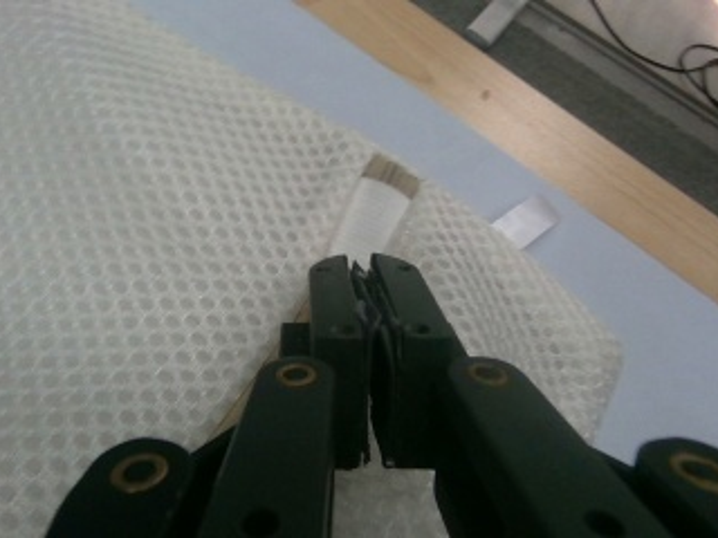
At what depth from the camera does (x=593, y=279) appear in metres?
0.143

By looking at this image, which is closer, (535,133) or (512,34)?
(535,133)

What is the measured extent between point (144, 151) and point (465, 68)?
5.30 inches

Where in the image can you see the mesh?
[66,225]

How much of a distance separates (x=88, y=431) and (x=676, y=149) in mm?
1441

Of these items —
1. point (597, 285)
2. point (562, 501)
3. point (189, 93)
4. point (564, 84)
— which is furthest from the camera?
point (564, 84)

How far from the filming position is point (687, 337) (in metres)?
0.147

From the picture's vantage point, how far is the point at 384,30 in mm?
177

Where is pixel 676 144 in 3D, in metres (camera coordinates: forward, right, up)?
(1.237, 0.762, 0.301)

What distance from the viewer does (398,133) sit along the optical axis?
0.138m

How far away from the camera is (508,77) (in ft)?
0.634

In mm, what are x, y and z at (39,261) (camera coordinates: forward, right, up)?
(79, -55, 1)

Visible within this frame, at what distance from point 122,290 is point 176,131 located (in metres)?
0.035

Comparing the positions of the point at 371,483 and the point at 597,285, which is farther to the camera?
the point at 597,285

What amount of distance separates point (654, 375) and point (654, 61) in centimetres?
144.1

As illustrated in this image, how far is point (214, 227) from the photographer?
91mm

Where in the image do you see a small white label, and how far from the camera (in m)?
(523, 220), 0.140 m

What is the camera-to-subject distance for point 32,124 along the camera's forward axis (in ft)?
0.302

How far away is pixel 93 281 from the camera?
8.0 centimetres
